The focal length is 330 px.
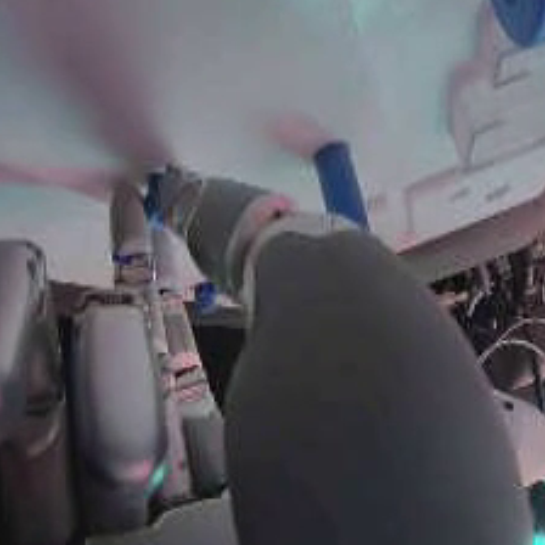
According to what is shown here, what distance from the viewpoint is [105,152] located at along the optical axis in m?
0.11

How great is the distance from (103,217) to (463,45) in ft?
0.57

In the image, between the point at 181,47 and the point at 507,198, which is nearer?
the point at 181,47

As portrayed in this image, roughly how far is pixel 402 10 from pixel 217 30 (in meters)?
0.06

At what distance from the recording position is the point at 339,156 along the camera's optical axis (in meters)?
0.13

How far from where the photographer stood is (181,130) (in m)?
0.12

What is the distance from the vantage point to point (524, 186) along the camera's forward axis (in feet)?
0.84

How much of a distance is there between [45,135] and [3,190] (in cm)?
4.0

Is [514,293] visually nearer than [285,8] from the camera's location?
No

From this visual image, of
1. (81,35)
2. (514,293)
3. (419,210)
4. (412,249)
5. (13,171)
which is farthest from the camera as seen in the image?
(514,293)

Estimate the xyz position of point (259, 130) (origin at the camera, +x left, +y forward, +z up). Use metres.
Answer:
(0.005, 0.127, 0.046)

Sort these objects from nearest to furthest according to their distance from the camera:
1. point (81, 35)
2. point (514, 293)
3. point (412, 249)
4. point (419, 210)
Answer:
point (81, 35) → point (419, 210) → point (412, 249) → point (514, 293)

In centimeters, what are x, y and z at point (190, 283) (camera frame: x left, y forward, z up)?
(7.0, 27.7, -0.7)

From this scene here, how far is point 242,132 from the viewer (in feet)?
0.41

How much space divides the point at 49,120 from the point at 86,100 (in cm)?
1.5

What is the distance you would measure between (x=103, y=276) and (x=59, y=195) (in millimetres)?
99

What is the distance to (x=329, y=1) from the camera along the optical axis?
0.08 metres

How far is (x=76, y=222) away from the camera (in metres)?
0.15

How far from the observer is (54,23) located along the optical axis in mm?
64

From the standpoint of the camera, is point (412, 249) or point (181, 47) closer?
point (181, 47)

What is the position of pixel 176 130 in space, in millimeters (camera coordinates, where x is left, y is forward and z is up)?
(35, 114, 43)

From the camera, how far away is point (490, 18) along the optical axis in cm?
9.5

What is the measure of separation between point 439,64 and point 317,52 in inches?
2.14
